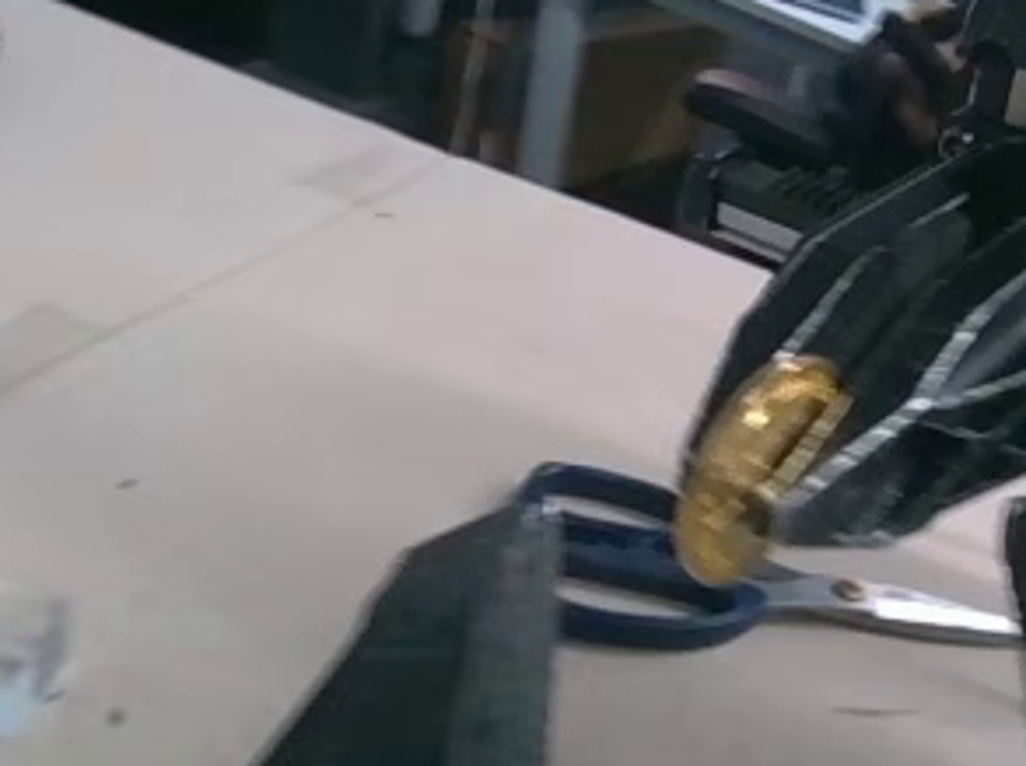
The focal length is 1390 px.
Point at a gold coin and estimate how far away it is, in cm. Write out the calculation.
Pixel: (768, 438)
Edges: (693, 572), (812, 357)
Size in the image = √((812 − 693)² + (572 − 357)²) = 246 px
True size ≈ 2.3 cm
Depth = focal length × true size / size in the image = 1390 × 2.3 / 246 = 13.0 cm
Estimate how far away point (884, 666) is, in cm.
40.6
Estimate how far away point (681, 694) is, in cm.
37.0
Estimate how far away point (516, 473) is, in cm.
44.1
